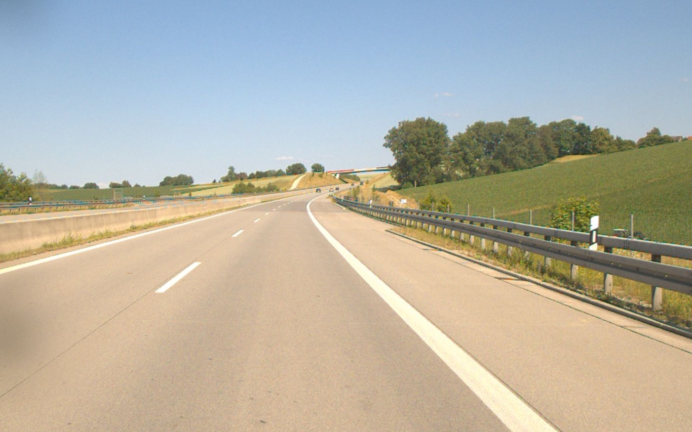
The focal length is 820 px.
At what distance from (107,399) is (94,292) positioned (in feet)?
22.8

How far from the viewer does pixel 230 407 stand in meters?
5.93

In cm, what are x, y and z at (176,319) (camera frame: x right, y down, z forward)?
(-209, 122, 999)

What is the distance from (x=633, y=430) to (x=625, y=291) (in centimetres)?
838

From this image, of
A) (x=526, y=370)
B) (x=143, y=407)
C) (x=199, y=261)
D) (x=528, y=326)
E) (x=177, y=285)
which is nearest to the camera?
(x=143, y=407)

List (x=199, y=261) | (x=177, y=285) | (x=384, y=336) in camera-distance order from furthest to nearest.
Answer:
(x=199, y=261) > (x=177, y=285) > (x=384, y=336)

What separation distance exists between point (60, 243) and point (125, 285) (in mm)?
10387

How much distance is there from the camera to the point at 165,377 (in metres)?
6.87

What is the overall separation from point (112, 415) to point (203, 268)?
1168cm

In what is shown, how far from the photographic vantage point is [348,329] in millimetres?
9625

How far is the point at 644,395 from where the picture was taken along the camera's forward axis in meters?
6.58

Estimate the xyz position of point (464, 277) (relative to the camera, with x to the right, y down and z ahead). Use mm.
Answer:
(2285, 1139, 16063)

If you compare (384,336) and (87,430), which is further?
(384,336)

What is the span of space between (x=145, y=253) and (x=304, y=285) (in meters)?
8.04

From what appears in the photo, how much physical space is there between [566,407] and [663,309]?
19.2 ft

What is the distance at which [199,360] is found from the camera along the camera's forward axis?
7549 millimetres

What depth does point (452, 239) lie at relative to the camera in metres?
28.2

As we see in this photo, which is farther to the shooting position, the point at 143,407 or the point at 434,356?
the point at 434,356

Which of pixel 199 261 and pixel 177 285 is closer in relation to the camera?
pixel 177 285

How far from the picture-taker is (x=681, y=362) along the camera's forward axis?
7.95 metres

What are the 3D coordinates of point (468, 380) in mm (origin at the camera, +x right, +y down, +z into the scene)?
(1023, 1318, 6983)

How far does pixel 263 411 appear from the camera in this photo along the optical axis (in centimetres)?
588

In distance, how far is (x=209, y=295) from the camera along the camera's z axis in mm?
12666
